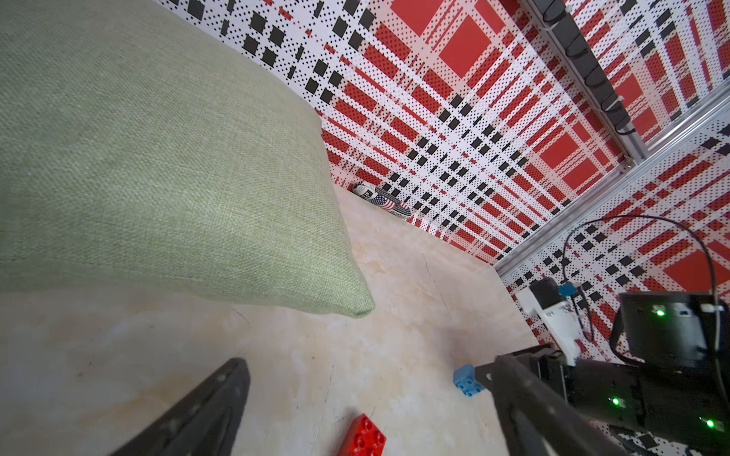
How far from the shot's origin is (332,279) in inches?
8.43

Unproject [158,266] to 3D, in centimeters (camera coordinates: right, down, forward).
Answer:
(-13.4, 2.4, 16.3)

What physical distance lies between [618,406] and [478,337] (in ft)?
0.847

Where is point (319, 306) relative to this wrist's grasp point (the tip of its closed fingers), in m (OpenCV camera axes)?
(-0.041, 0.013, 0.120)

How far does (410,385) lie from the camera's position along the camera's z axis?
333 millimetres

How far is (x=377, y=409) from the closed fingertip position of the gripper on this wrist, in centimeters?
23.7

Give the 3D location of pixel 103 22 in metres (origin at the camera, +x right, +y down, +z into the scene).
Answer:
(-0.202, -0.144, 0.194)

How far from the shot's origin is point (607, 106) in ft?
1.718

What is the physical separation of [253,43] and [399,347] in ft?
1.666

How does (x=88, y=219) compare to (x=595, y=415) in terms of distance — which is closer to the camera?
(x=88, y=219)

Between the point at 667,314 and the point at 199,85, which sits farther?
the point at 667,314

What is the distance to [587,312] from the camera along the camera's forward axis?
2.161ft

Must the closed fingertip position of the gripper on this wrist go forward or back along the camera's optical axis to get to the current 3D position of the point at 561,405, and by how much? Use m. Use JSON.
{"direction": "back", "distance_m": 0.025}

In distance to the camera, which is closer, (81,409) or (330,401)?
(81,409)

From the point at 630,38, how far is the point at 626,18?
0.142ft

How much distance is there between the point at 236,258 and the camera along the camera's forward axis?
0.591 ft

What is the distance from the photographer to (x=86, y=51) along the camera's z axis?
16.8cm

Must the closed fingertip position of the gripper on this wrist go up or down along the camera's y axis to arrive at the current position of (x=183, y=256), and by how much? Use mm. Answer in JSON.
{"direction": "up", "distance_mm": 31}

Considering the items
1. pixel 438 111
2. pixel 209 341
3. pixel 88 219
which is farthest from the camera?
pixel 438 111

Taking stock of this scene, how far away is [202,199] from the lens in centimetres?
17.0

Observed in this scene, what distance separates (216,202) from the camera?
0.173 meters

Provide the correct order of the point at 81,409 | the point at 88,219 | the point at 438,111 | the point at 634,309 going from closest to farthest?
the point at 88,219, the point at 81,409, the point at 634,309, the point at 438,111

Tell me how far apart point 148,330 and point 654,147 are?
1.024 m

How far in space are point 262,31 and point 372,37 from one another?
0.594ft

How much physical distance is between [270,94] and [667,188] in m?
0.891

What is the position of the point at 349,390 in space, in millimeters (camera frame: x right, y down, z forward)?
(-21, 170, 282)

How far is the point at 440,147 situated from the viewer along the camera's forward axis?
59.4 cm
